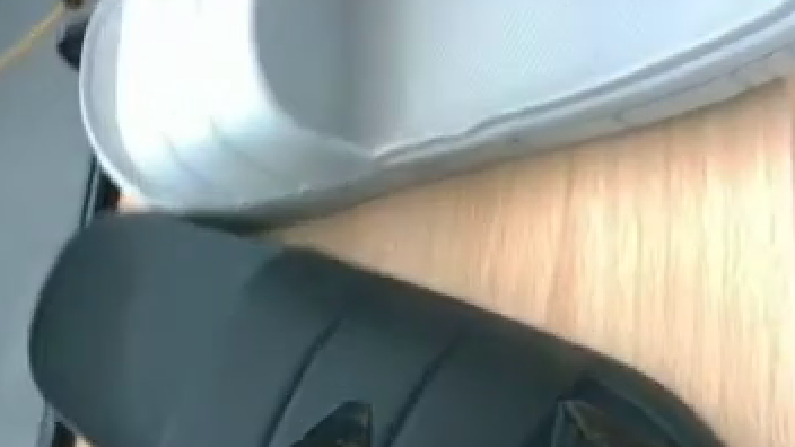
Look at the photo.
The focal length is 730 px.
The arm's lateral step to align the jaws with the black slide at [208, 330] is 6.2cm left.
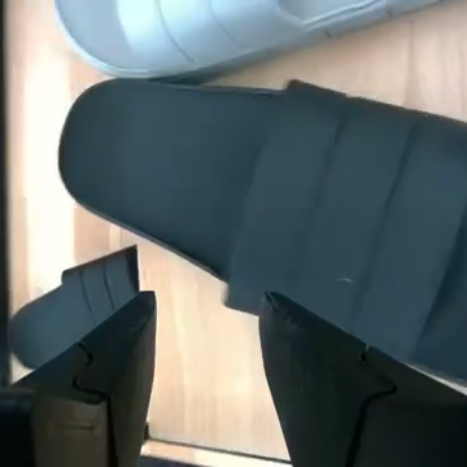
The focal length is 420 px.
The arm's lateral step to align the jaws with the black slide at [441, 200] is 9.3cm right.
